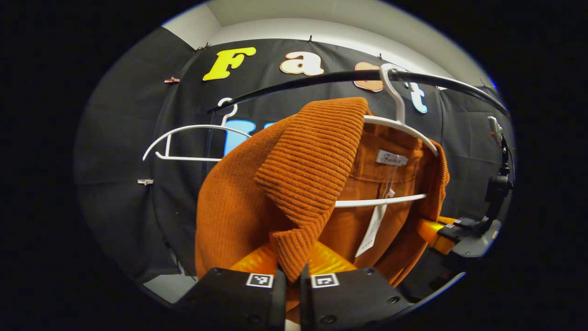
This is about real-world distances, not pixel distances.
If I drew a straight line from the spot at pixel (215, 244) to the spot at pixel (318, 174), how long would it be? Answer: 10.5 centimetres
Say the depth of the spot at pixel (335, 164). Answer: 7.6 centimetres
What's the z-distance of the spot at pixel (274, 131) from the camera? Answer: 10.2 centimetres
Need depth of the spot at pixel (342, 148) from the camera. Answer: 7.9 centimetres
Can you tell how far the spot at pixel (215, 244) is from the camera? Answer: 9.4 centimetres
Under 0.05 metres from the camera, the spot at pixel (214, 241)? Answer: no
